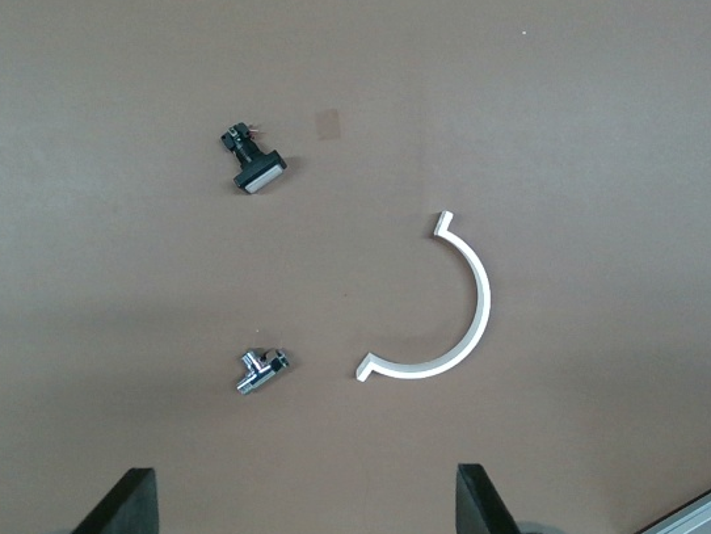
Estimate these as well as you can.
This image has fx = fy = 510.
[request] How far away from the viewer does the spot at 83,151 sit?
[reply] 50.7 cm
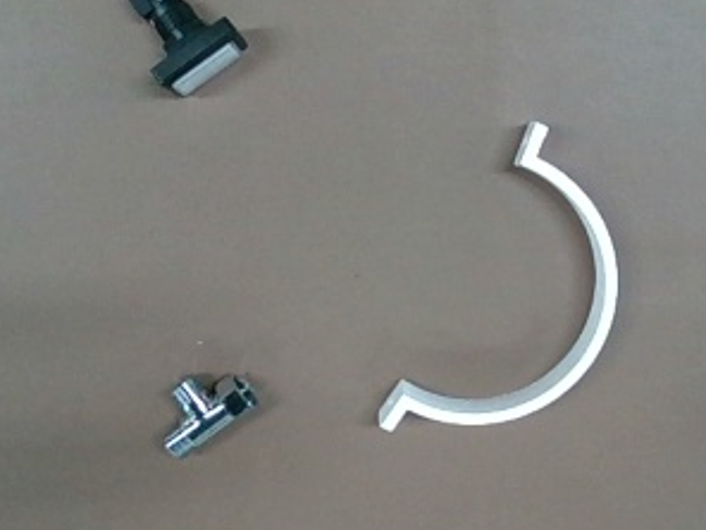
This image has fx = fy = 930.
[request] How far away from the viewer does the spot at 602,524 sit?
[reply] 55.6 cm
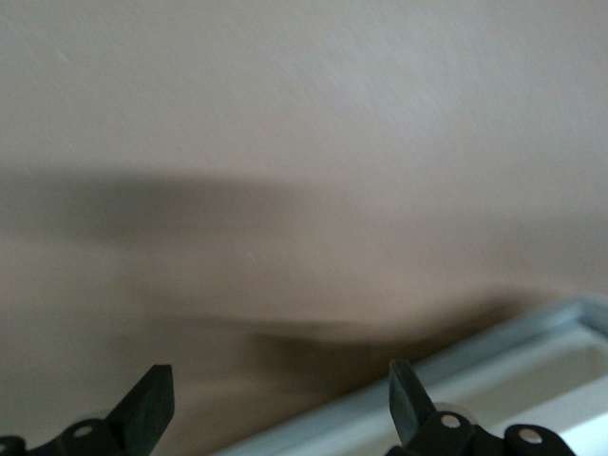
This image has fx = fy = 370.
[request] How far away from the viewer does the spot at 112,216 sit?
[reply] 16.6 cm
